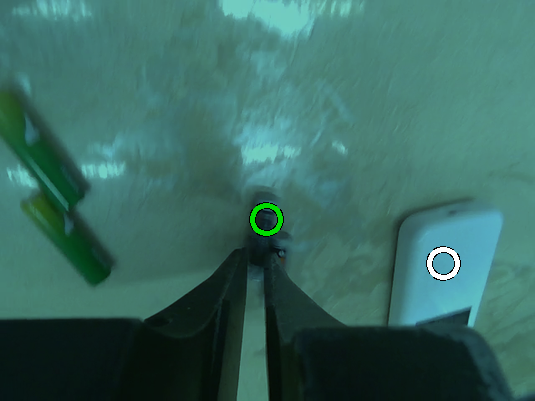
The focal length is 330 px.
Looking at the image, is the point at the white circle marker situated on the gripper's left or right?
right
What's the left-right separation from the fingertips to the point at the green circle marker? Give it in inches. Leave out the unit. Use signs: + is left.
-0.2
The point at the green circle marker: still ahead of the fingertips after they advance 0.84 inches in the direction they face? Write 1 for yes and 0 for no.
0
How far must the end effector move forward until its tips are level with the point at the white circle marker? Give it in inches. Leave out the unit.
0.3
